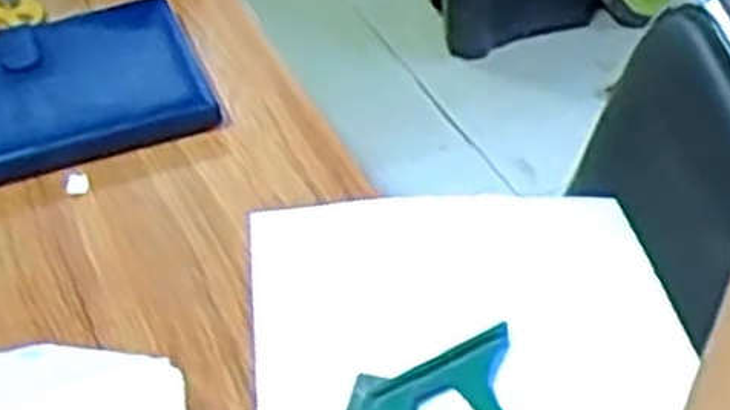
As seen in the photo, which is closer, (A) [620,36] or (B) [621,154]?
(B) [621,154]

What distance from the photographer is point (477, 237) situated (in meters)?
0.680

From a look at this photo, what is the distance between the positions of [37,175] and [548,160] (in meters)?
1.200

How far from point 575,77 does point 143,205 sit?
1307 millimetres

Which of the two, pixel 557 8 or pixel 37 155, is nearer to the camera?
pixel 37 155

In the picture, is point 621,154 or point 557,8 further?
point 557,8

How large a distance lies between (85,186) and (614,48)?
1.395 m

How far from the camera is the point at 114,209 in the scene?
25.80 inches

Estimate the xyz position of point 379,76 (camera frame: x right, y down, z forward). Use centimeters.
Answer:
(2.2, -19.6, 180.6)

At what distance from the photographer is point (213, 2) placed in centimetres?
82.4

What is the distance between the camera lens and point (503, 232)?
2.236 feet

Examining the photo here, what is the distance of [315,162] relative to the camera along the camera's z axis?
695 mm

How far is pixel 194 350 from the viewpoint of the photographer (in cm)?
58.1

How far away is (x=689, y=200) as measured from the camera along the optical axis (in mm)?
687

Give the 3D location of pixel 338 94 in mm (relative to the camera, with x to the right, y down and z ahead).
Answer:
(-39, -162, 1735)

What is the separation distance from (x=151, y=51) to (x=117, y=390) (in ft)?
1.095

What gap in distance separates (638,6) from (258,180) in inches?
53.78

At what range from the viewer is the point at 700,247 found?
70.3 centimetres

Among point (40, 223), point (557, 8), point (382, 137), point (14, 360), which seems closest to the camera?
point (14, 360)

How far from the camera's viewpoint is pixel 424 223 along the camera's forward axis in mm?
672

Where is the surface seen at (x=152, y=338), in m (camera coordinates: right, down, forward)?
(-0.106, 0.067, 0.589)

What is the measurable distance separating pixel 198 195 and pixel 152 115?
66 mm

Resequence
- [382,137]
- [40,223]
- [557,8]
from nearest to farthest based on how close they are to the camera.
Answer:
[40,223] → [382,137] → [557,8]
